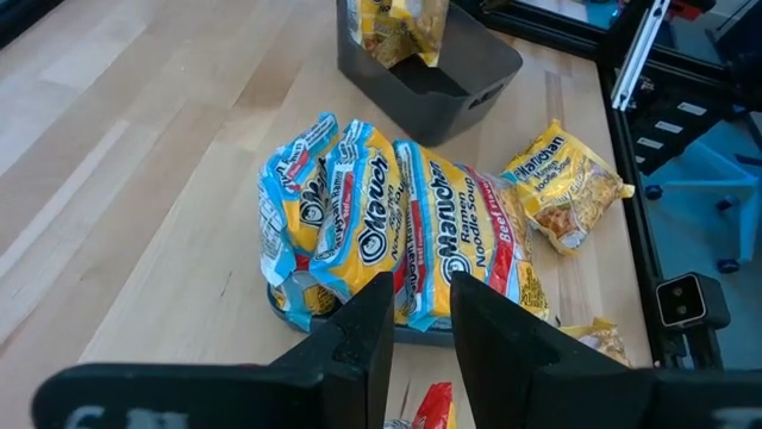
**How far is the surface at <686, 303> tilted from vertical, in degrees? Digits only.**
8

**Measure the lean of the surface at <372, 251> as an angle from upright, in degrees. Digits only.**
46

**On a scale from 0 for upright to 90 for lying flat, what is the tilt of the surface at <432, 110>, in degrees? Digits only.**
2

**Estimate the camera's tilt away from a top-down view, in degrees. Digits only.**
34

